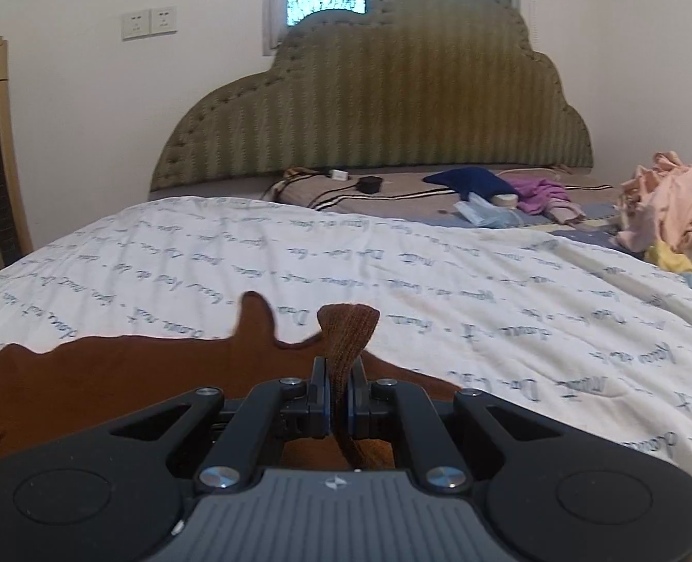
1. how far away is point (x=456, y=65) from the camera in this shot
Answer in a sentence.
The camera is 124.8cm from point (x=456, y=65).
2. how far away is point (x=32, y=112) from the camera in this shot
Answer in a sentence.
The camera is 78.4cm from point (x=32, y=112).
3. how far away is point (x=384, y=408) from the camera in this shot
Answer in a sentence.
The camera is 9.4cm from point (x=384, y=408).
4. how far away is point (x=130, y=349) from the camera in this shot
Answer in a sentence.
The camera is 30.2cm from point (x=130, y=349).
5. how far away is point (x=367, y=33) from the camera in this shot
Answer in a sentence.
The camera is 107.7cm from point (x=367, y=33).
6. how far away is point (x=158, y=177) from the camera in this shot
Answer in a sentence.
The camera is 102.2cm from point (x=158, y=177).
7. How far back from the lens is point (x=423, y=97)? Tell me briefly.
Maybe 125.4cm.
